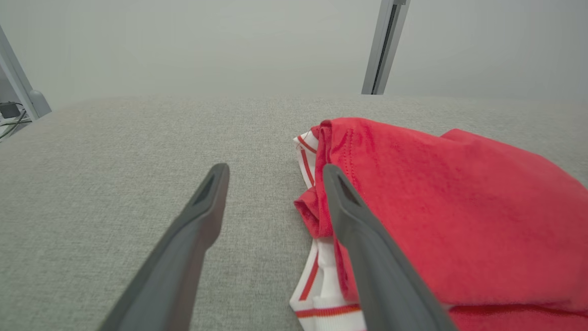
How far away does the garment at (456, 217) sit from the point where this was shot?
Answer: approx. 15.3 centimetres
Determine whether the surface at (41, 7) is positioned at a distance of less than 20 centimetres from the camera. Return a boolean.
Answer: false
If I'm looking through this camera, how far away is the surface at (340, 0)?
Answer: approx. 56.7 centimetres
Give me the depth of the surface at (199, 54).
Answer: approx. 64.0 centimetres
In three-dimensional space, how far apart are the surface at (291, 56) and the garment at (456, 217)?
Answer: approx. 60.0 centimetres
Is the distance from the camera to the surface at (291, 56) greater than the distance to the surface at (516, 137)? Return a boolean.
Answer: true
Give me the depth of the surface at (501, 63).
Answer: approx. 65.8 centimetres
